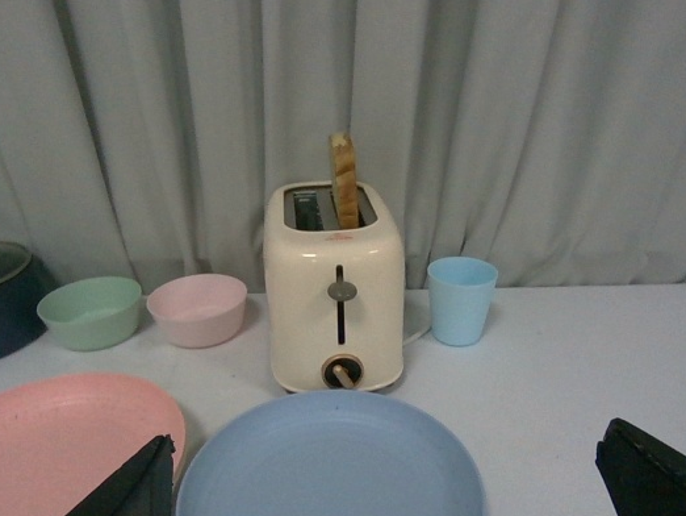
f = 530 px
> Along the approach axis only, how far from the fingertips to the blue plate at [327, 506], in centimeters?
Close to 20 cm.
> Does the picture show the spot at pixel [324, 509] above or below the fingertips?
In the picture, the spot at pixel [324, 509] is below the fingertips.
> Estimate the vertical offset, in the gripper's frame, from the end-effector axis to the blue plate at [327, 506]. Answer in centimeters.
You'd move 25 cm down.
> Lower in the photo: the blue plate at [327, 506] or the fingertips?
The blue plate at [327, 506] is lower in the photo.
